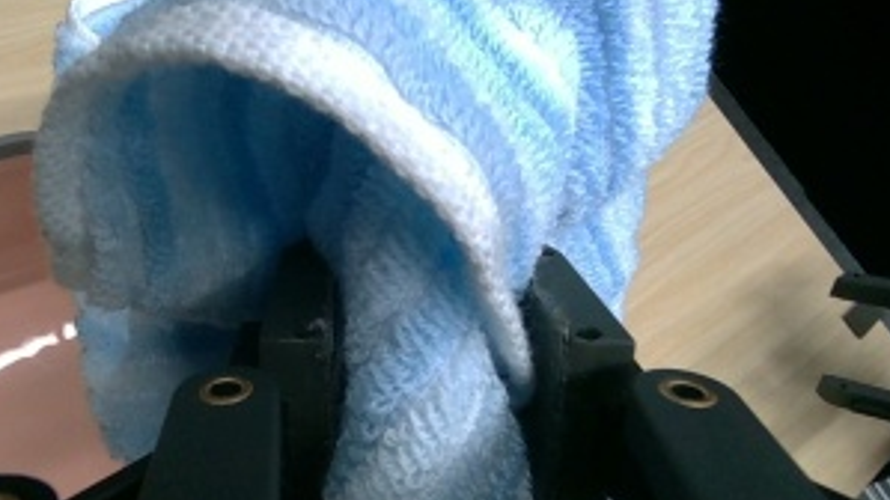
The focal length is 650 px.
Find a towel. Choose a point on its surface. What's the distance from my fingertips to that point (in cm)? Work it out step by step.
Where the fingertips would meet: at (415, 290), depth: about 11.4 cm
Towel: at (400, 90), depth: about 7.4 cm
Ahead = object depth - fingertip depth = 7.4 - 11.4 = -4.0 cm
Right of the fingertips: about -0.5 cm
Down from the fingertips: about -2.5 cm
Total distance = sqrt(ahead^2 + right^2 + down^2) = sqrt((-4.0)^2 + (-0.5)^2 + (-2.5)^2) = 4.7 cm
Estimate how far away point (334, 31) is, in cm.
7.3
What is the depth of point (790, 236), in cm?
53.9
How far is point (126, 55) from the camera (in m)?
0.07
